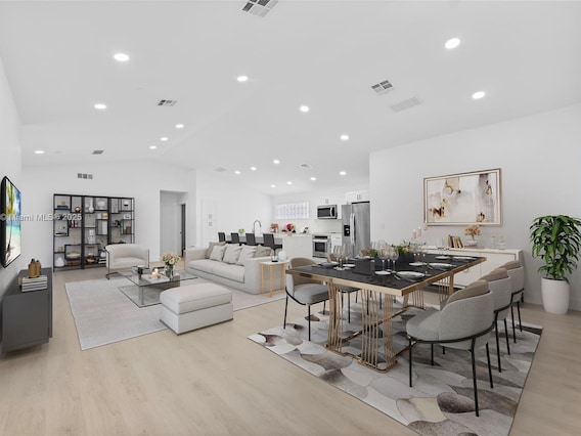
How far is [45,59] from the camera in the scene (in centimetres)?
267

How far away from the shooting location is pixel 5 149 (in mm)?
2971

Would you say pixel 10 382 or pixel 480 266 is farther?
pixel 480 266

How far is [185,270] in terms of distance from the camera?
6.88 metres

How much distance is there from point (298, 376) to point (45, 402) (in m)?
1.85

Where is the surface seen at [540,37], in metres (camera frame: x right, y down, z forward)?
(2.43, -1.76, 2.96)

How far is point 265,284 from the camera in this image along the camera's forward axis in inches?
201

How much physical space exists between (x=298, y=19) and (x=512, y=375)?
11.7 feet

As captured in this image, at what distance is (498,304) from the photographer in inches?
95.4

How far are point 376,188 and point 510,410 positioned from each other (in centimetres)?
466

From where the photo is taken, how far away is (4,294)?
2.83 metres

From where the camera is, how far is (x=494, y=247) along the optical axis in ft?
15.7

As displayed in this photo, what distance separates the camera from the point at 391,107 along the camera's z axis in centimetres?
464

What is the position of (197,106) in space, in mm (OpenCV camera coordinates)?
(-1517, -1806, 4700)

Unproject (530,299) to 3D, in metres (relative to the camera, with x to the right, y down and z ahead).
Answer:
(3.59, 1.22, 4.56)

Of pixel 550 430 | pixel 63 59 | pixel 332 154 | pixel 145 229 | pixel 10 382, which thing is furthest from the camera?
pixel 145 229

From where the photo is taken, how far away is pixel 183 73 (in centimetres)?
343

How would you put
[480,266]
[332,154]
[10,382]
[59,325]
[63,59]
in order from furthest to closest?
[332,154]
[480,266]
[59,325]
[63,59]
[10,382]

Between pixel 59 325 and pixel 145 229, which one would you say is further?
pixel 145 229

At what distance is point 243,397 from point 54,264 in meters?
7.56

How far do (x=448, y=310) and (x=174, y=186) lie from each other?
30.1 feet

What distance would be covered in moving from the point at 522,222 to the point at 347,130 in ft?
10.4

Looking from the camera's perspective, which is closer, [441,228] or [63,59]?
[63,59]
